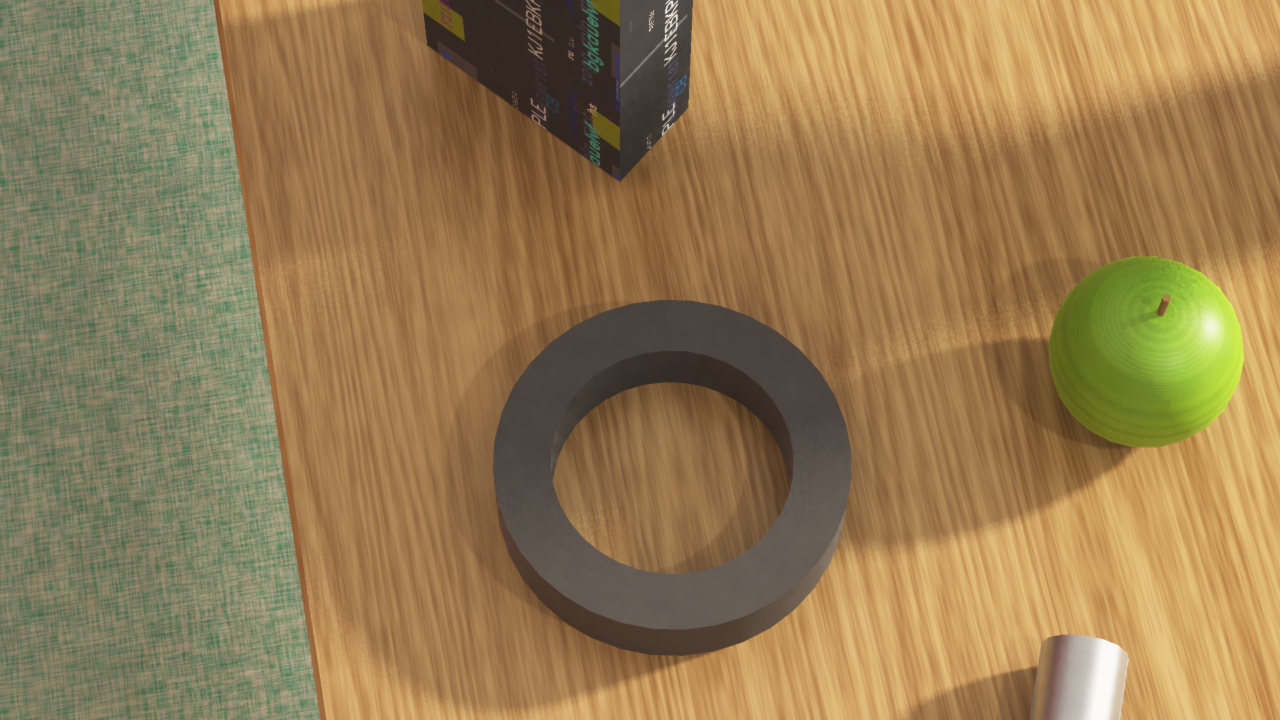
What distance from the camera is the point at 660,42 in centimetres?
89.6

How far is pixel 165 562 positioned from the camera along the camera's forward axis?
1.636 m

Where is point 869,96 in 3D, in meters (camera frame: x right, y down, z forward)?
(0.079, -0.090, 0.962)

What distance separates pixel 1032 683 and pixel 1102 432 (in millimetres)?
82

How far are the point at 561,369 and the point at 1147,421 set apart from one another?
18.4cm

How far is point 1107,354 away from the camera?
34.05 inches

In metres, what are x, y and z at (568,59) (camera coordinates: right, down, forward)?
(-0.023, -0.096, 0.900)

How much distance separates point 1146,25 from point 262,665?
0.801 m

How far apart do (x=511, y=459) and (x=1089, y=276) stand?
191 mm

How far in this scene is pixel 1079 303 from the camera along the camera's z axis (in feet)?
2.878

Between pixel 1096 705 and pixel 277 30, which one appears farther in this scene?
pixel 277 30

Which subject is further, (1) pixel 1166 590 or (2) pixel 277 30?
(2) pixel 277 30

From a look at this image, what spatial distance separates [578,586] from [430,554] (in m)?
0.057

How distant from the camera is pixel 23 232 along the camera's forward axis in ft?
5.669

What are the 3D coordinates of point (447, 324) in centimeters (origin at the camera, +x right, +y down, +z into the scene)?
(-6.3, -1.2, 92.4)

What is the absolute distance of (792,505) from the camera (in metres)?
0.871

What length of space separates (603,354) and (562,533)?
0.062 meters

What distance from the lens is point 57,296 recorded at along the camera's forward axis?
1.709 meters

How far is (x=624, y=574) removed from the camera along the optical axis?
2.825 feet

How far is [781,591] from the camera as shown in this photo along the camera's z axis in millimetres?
859
